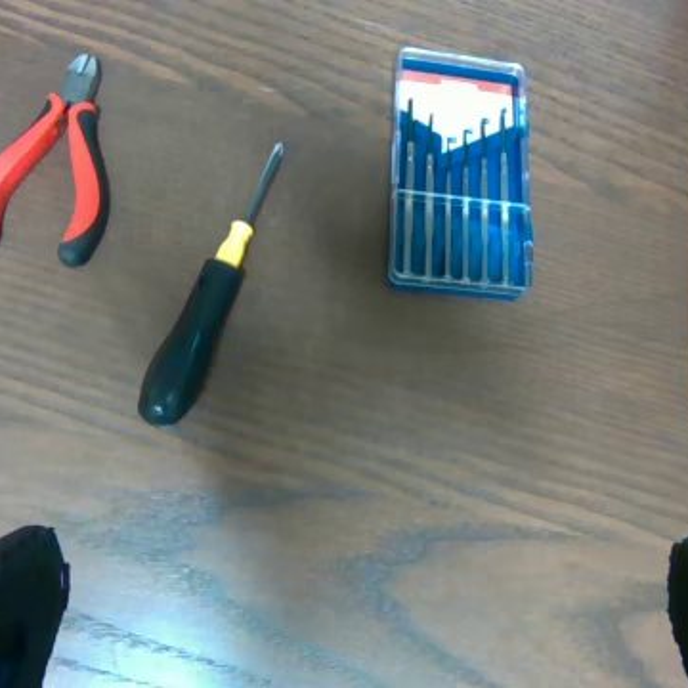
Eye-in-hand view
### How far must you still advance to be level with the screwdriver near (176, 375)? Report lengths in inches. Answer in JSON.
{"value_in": 6.3}

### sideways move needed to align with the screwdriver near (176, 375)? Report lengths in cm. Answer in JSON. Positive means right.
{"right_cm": -8.2}

